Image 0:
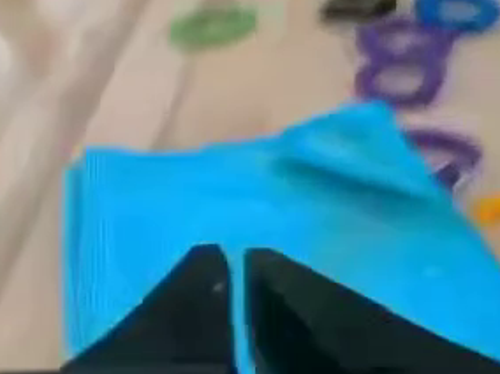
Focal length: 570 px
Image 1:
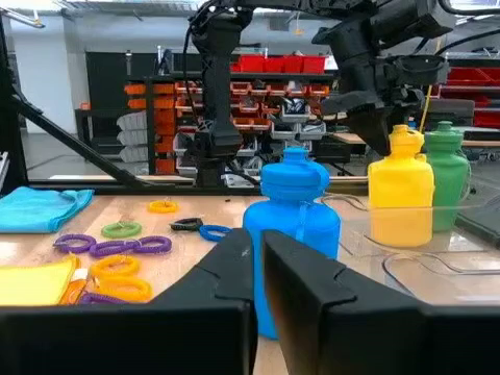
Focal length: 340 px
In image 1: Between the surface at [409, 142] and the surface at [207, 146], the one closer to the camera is the surface at [409, 142].
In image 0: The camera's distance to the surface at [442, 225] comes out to 23 cm.
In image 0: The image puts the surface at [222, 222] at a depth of 24 cm.
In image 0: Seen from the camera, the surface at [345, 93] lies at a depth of 33 cm.
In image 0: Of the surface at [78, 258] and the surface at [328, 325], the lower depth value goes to the surface at [328, 325].
